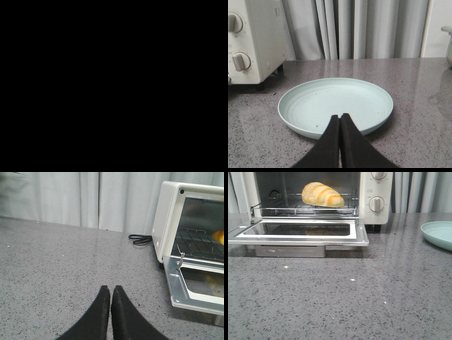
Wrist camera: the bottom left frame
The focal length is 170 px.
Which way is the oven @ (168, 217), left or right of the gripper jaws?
right
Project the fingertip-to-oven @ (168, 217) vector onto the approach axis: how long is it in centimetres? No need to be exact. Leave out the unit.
27
